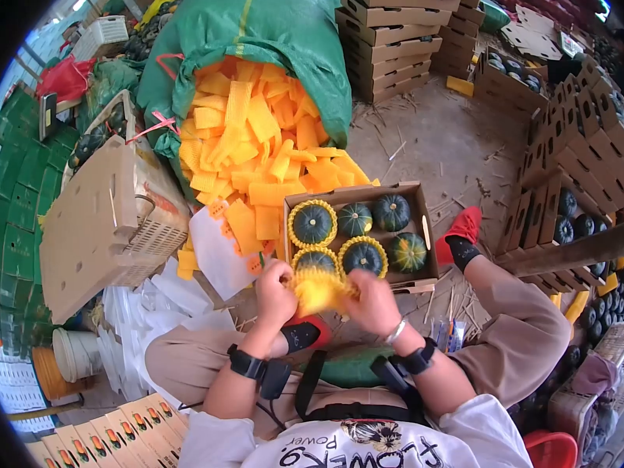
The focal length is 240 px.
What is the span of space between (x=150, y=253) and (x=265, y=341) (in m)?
0.579

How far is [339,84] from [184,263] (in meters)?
0.717

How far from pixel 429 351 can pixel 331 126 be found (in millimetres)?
549

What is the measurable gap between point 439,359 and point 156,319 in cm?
85.2

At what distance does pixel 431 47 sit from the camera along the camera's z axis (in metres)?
0.573

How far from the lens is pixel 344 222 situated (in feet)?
1.638

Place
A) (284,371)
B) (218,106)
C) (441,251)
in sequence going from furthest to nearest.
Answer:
(441,251), (218,106), (284,371)

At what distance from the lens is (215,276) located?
27.69 inches

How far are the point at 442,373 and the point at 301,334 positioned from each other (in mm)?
362

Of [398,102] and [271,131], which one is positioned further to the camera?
[398,102]

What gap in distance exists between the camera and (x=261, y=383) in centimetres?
31.1

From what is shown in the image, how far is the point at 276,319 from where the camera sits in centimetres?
33.6

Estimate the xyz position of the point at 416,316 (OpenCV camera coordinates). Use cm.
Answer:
(30.0, 23.9, 61.5)

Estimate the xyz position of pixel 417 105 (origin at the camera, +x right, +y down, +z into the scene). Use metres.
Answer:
(0.399, -0.508, 0.772)

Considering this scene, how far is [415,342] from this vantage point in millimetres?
293

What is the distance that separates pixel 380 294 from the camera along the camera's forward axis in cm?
32.0

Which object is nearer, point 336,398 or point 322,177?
point 336,398

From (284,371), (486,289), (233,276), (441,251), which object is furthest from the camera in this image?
(233,276)

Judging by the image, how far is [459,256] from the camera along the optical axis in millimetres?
517

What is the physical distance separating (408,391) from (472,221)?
1.634 ft

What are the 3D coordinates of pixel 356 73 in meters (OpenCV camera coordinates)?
(0.146, -0.581, 0.710)

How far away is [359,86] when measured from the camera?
0.750 meters

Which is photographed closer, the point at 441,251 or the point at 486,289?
the point at 486,289
